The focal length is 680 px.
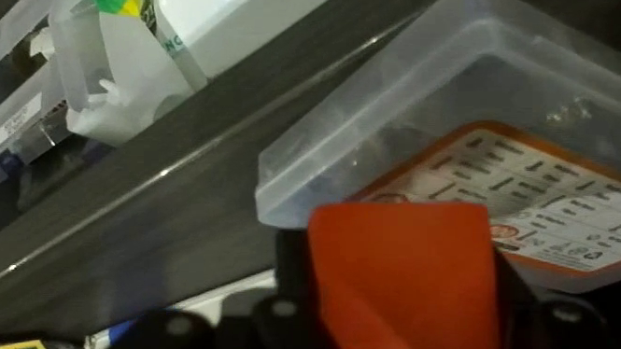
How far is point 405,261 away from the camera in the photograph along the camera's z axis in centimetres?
14.4

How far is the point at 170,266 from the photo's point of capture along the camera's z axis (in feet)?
1.020

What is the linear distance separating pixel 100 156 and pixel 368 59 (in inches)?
16.73

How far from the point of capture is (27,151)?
579 mm

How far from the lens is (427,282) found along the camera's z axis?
0.143 metres

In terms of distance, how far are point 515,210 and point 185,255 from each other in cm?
14.3

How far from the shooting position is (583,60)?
0.592 feet

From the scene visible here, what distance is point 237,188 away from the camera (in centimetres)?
25.3

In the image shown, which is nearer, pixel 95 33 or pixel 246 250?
pixel 246 250

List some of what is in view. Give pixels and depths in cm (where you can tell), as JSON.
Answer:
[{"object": "block", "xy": [408, 293], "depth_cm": 14.2}, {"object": "clear plastic case", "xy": [497, 87]}]

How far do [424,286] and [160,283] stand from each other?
0.212 meters

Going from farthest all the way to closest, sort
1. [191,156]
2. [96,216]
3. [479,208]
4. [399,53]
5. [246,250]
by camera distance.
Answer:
[246,250] → [96,216] → [191,156] → [399,53] → [479,208]

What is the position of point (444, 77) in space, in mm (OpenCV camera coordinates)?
(32, -23, 167)

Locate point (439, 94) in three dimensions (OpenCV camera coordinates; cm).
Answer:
(3.1, -1.9, 17.1)

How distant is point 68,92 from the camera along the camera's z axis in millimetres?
440

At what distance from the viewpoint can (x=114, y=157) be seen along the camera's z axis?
26.5 centimetres

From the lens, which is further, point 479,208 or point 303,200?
point 303,200

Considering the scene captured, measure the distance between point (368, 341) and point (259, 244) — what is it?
15.9cm
